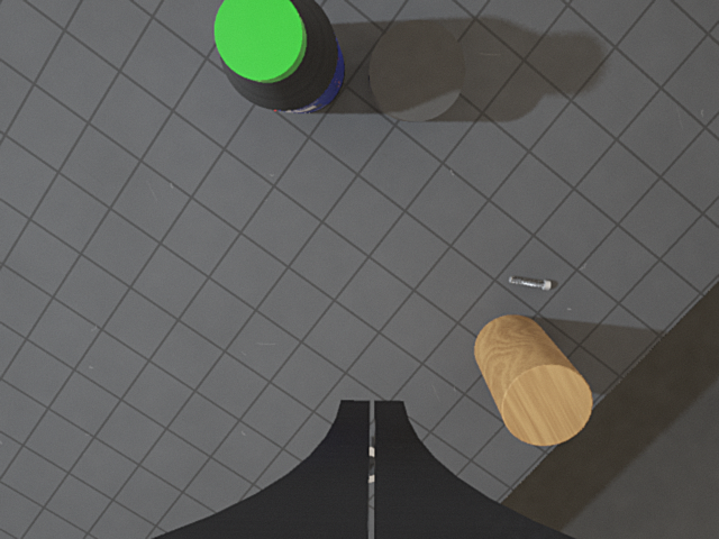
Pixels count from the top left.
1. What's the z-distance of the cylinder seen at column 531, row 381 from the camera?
Somewhere near 29 cm.
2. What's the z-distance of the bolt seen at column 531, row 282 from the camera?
Somewhere near 35 cm.
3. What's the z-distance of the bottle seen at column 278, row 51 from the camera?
Somewhere near 19 cm.
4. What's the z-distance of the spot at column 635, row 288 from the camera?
Somewhere near 35 cm.
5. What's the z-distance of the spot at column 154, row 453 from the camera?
Somewhere near 39 cm.
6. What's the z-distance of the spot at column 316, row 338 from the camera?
Somewhere near 36 cm.
